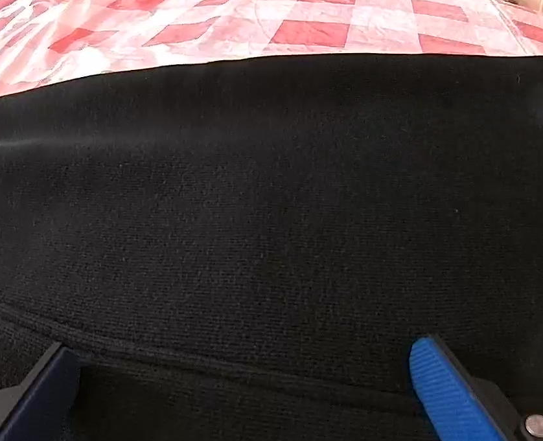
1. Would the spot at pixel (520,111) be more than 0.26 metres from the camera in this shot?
No.
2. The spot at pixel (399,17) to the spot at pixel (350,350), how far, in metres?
Approx. 0.308 metres.
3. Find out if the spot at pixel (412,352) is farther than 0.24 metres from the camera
No.
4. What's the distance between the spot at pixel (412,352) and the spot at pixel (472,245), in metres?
Approx. 0.051 metres.
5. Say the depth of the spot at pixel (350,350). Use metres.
Approx. 0.109 metres.
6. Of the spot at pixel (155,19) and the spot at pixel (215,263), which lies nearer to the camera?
The spot at pixel (215,263).
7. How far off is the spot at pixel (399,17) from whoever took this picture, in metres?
Approx. 0.308 metres.
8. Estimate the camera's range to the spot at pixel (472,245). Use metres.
Approx. 0.132 metres.
